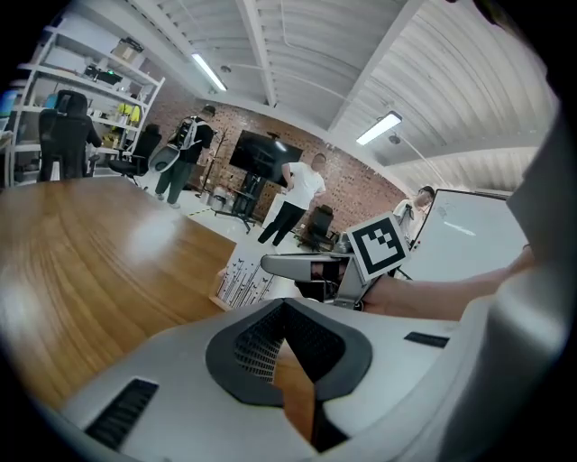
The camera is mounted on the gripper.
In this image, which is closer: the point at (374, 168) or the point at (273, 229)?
The point at (273, 229)

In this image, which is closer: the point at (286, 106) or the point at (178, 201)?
The point at (178, 201)

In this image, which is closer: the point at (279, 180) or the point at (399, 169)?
The point at (279, 180)

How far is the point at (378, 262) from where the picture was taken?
Approximately 0.13 metres

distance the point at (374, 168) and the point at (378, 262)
Approximately 3.71 metres

